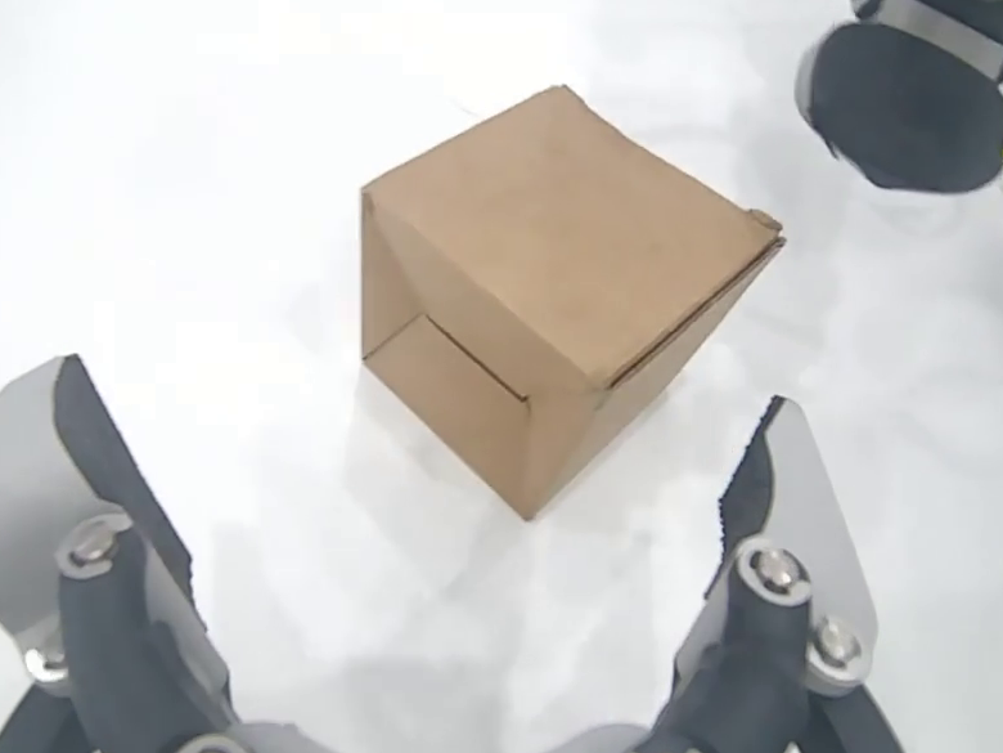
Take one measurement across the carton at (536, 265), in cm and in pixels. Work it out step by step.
Real size ~ 10.8 cm
Edge pixels: (404, 402), (648, 151)
Size in pixels = sqrt((648 - 404)**2 + (402 - 151)**2) = 350 px
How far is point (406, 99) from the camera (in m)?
0.312
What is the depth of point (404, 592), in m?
0.180
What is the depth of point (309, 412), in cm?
21.0
